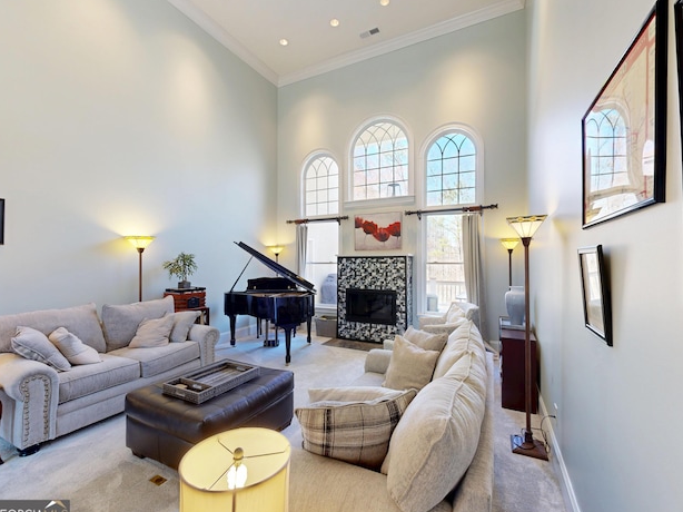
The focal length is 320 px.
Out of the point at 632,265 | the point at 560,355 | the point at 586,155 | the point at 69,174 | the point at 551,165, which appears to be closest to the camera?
the point at 632,265

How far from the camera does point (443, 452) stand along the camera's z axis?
0.98m

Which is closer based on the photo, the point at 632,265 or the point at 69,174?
the point at 632,265

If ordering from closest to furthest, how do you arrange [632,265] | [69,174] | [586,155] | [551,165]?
[632,265] < [586,155] < [551,165] < [69,174]

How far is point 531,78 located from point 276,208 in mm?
5285

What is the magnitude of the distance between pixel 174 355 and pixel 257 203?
159 inches

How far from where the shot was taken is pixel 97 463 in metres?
2.30

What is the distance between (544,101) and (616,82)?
2.23 m

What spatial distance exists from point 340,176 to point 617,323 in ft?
19.4

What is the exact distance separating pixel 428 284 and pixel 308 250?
2.74m

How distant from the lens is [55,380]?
248 cm

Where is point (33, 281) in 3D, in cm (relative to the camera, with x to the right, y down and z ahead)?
(-346, 28, 361)

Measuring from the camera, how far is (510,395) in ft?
10.2

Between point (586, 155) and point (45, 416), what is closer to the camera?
point (586, 155)

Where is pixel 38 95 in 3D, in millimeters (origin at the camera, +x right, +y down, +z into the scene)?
(-3446, -1829, 3670)

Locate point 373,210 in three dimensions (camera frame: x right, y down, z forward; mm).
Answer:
(637, -900, 6321)

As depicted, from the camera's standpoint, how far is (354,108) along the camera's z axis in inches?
259

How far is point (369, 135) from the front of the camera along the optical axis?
6530 mm

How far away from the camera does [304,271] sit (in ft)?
22.8

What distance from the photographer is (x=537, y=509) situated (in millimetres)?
1847

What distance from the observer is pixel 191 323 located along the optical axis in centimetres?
395

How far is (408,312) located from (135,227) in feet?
15.0

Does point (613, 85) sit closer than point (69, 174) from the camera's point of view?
Yes
